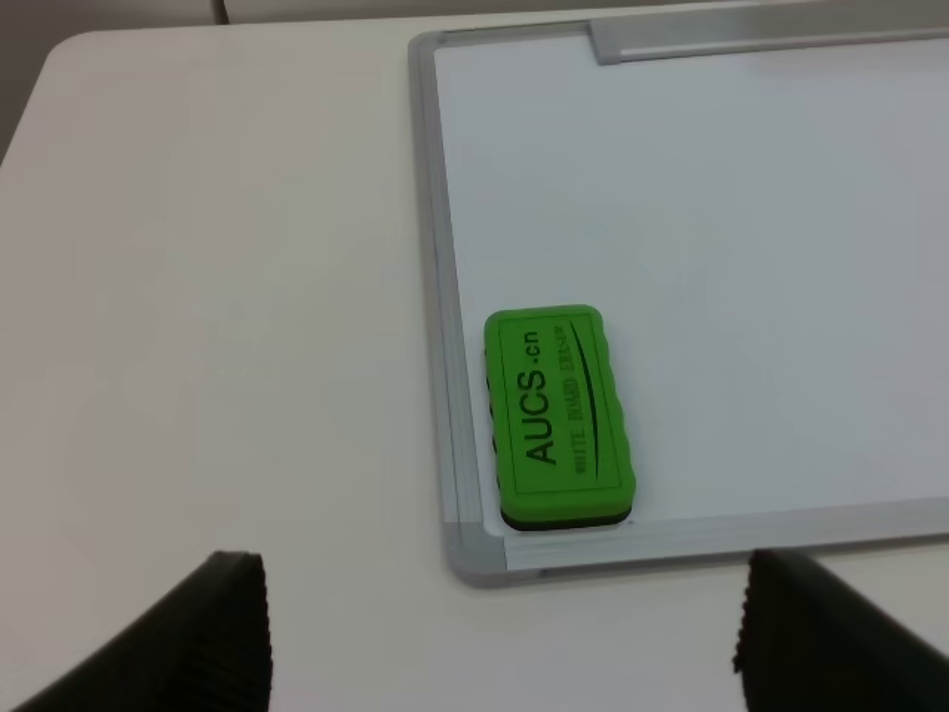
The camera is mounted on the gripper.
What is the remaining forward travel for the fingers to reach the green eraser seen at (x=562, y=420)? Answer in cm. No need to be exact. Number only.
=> 26
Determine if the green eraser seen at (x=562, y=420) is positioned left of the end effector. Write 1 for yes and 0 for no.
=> 0
